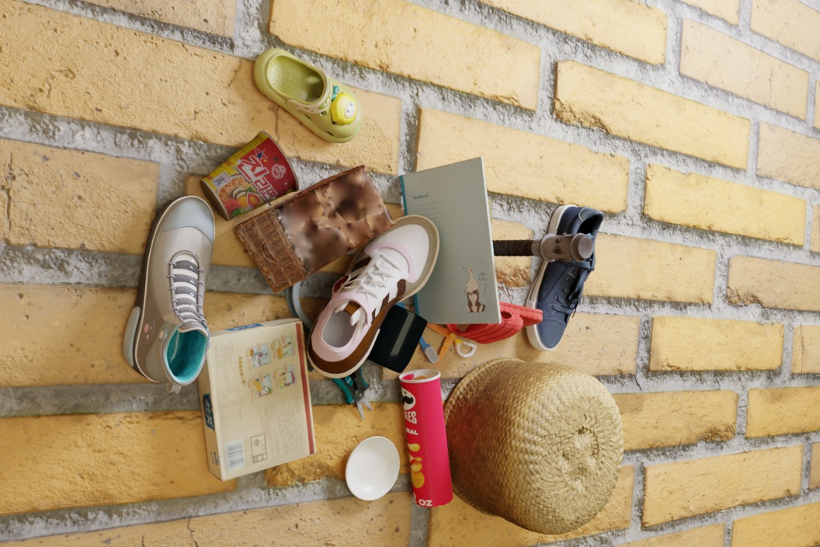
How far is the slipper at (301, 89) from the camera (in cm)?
106.1
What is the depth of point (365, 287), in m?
1.000
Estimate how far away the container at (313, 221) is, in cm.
103.7
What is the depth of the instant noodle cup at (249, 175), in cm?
100.3
